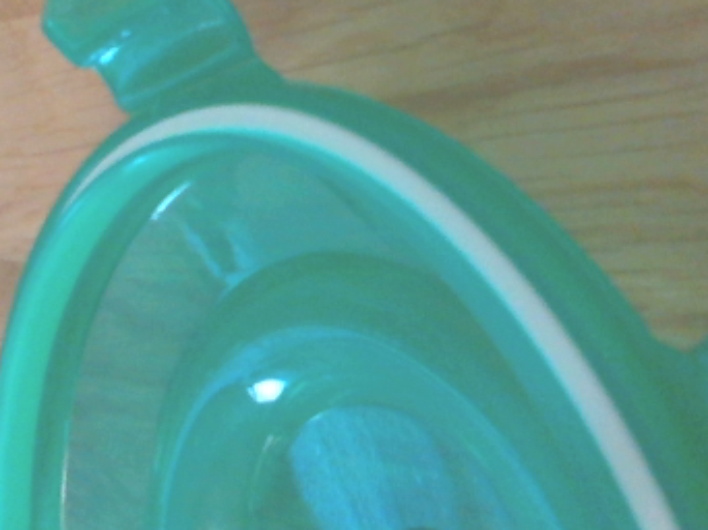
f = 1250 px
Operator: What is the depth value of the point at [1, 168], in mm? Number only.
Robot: 264
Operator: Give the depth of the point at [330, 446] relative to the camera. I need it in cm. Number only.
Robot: 19.1
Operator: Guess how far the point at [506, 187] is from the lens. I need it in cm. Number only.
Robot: 16.7
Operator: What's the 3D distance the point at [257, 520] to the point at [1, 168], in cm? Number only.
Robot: 10.3
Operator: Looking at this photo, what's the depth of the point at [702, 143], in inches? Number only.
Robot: 5.8
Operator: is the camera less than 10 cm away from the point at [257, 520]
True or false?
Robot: False
